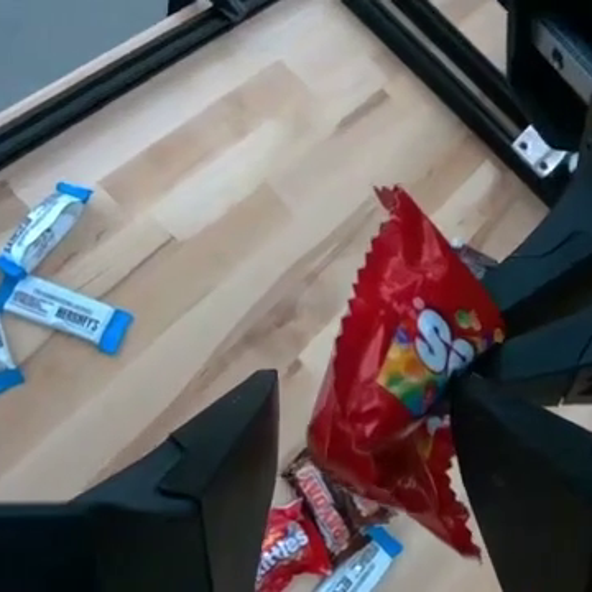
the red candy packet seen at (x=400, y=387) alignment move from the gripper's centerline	right 0.004 m and up 0.010 m
